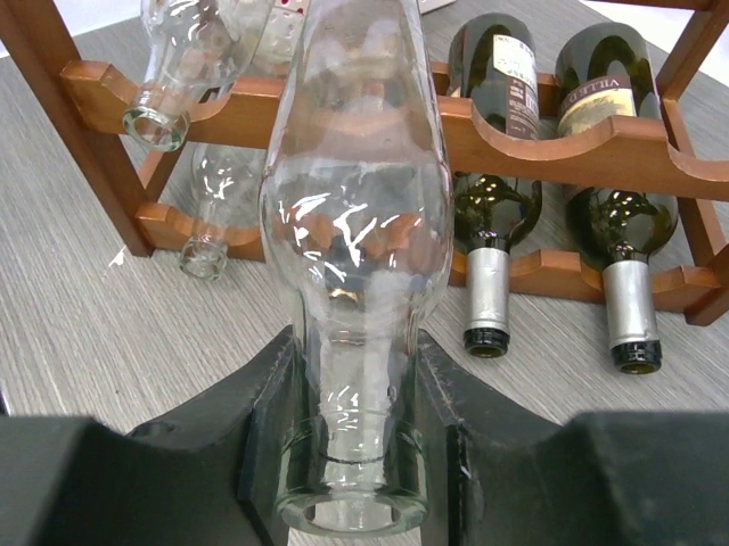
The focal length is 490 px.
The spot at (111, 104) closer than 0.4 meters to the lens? Yes.
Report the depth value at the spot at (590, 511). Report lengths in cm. 3.8 centimeters.
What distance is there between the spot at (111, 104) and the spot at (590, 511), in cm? 29.3 centimeters.
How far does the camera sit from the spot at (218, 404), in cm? 8.7 centimeters.
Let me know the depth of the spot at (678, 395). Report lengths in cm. 32.2 centimeters.
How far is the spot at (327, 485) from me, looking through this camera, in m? 0.100 meters.
